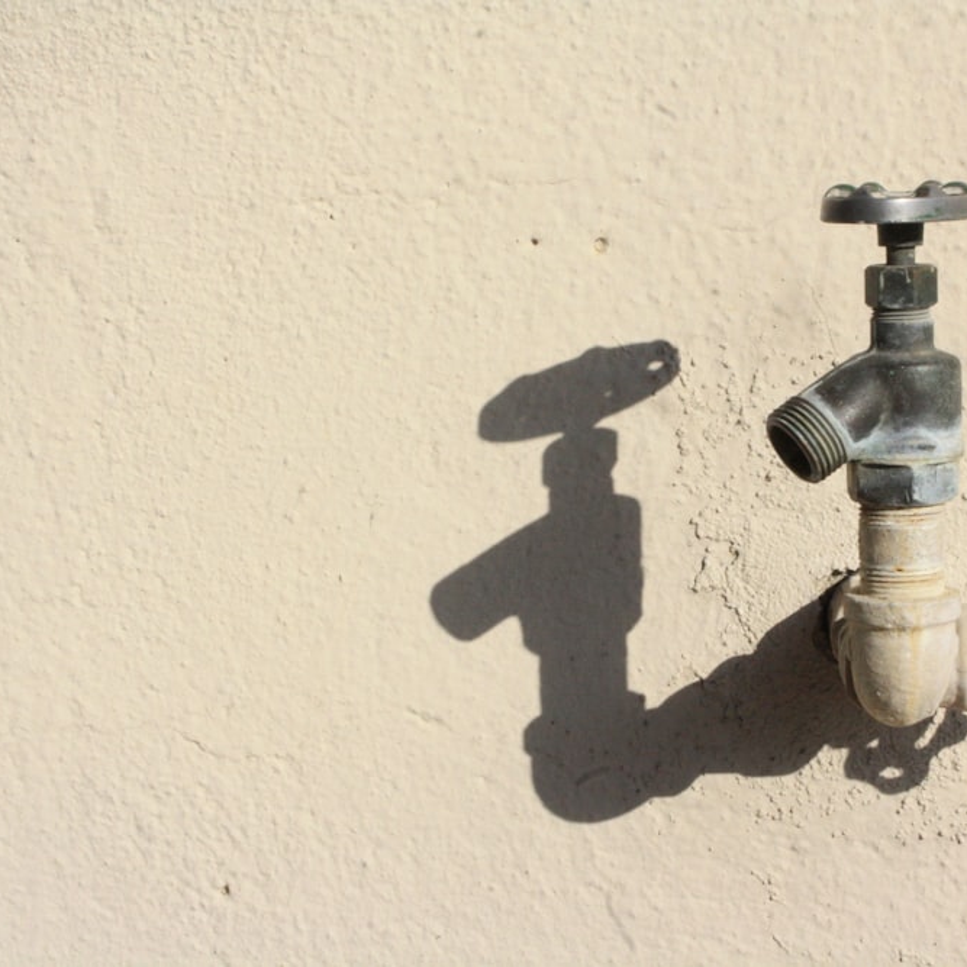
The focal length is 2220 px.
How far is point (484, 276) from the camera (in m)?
0.86
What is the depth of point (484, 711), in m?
0.88
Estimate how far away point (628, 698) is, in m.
0.88
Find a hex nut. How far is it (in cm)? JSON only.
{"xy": [902, 484], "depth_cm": 77.5}
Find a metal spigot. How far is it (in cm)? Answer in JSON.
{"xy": [906, 499], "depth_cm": 77.7}
